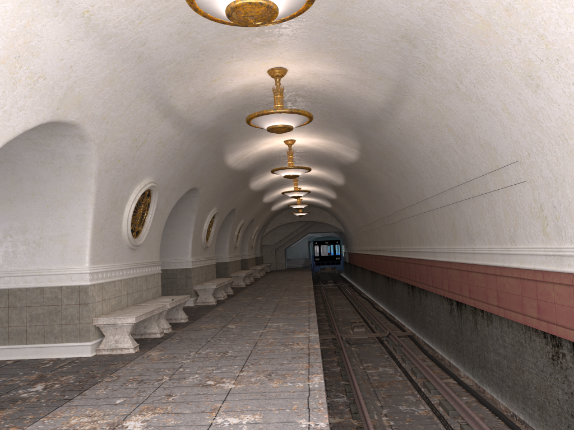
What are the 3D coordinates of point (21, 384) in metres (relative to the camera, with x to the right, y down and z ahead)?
(-2.88, 1.85, 5.39)

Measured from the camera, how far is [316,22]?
19.1 ft

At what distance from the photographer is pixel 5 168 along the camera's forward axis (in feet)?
21.3

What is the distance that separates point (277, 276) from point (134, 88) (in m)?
19.8

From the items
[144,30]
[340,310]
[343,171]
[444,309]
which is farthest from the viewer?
[340,310]

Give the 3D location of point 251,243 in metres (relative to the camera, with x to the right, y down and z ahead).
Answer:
(-1.86, 1.51, 26.03)

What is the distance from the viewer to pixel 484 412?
22.2ft

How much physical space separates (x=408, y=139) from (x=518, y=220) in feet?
9.81

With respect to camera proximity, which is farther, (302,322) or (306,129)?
(306,129)

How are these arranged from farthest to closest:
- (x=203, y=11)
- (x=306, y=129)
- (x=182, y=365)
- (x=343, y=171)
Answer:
(x=343, y=171)
(x=306, y=129)
(x=182, y=365)
(x=203, y=11)

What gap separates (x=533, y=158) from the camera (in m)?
5.13

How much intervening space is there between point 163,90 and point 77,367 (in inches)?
146

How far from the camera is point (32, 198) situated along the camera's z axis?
6.79 metres

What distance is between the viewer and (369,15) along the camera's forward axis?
212 inches

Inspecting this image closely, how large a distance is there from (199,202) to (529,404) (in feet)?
28.3

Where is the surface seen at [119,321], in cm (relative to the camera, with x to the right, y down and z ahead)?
(-232, 148, 688)

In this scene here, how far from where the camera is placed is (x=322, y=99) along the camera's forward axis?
28.9 ft

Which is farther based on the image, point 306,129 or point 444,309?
point 306,129

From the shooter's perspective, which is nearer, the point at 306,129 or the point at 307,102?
the point at 307,102

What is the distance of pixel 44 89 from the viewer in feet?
15.5

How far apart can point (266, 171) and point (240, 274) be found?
15.9 ft

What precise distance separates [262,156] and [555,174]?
9.28 m

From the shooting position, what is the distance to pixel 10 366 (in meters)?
6.38
